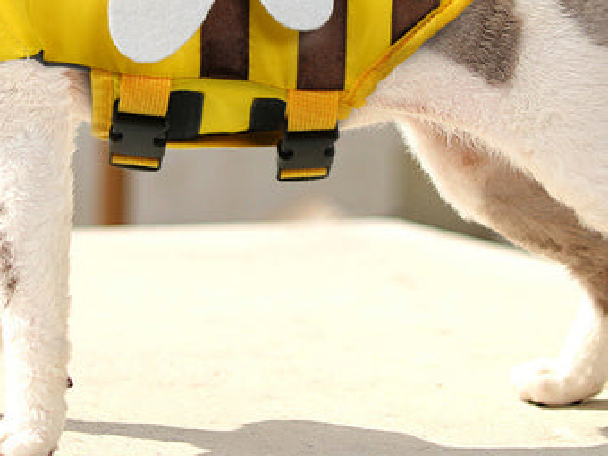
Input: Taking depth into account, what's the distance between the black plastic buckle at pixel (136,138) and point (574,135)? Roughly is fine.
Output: 19 cm.
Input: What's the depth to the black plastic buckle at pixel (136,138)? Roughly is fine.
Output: 79 cm.
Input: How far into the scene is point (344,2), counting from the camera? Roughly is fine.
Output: 79 cm.
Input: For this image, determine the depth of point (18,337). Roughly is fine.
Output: 78 cm.
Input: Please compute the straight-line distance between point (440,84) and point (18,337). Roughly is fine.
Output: 22 cm.
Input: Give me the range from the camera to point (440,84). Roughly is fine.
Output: 79 cm.
